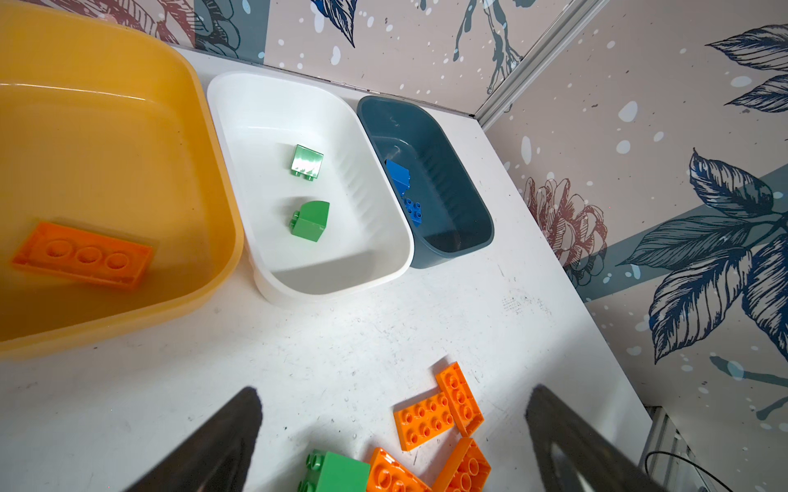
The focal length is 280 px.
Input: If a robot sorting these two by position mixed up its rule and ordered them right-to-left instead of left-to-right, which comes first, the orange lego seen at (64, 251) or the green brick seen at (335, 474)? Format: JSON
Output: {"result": "the green brick"}
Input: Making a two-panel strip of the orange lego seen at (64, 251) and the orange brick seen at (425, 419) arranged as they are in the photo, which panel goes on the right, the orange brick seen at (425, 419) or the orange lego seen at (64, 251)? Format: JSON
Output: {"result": "the orange brick"}
